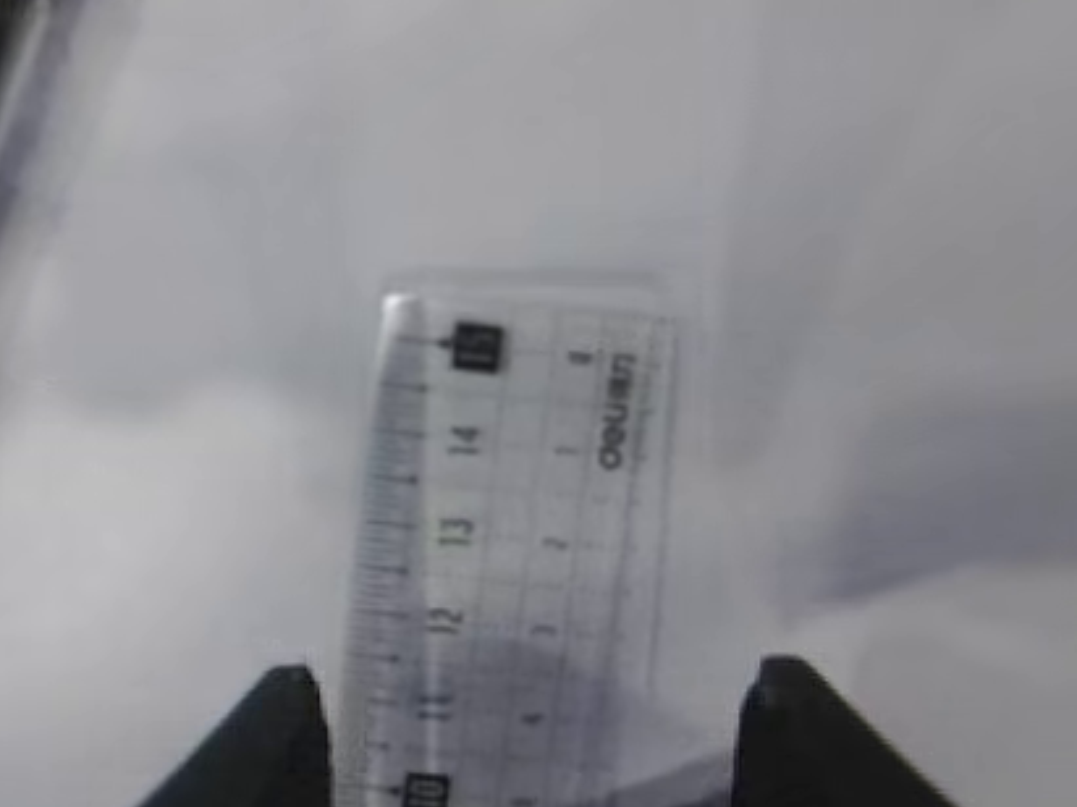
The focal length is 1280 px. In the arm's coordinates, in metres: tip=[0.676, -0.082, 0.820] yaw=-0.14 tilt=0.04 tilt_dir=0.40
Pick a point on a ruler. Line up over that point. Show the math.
Ruler: pixel (509, 564)
Where the gripper would land: (516, 571)
Error right in the image ~ 0.000 m
Error up in the image ~ 0.001 m
Image right, in the arm's axes = (cos(yaw), sin(yaw)) = (cos(-0.14), sin(-0.14)) = (0.990, -0.140)
Image up, in the arm's axes = (-sin(yaw), cos(yaw)) = (0.140, 0.990)
Move = error right * image right + error up * image up = 0.000 * (0.990, -0.140) + 0.001 * (0.140, 0.990) = (0.000, 0.001) m
New position = tip + move = (0.676, -0.082) + (0.000, 0.001) = (0.676, -0.081) m
Length of the move = sqrt(0.000**2 + 0.001**2) = 0.001 m
Lined up before moving (within 0.02 m)? 0.001 < 0.02, so yes
